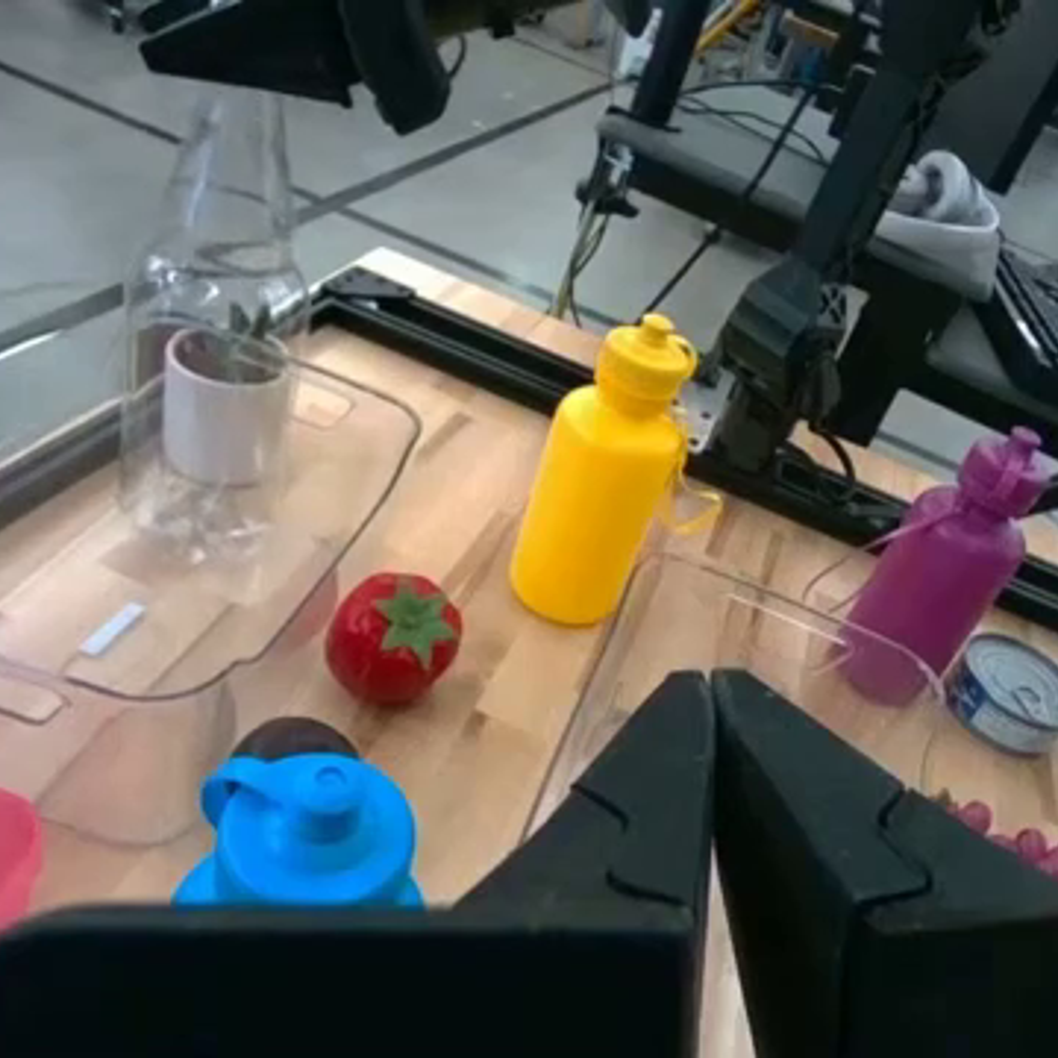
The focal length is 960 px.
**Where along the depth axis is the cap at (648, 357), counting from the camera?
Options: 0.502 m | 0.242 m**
0.502 m

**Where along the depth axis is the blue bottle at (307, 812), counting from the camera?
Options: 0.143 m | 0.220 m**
0.220 m

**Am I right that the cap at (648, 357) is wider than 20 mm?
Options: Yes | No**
Yes

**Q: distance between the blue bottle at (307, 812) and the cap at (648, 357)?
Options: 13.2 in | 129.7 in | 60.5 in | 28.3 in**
13.2 in

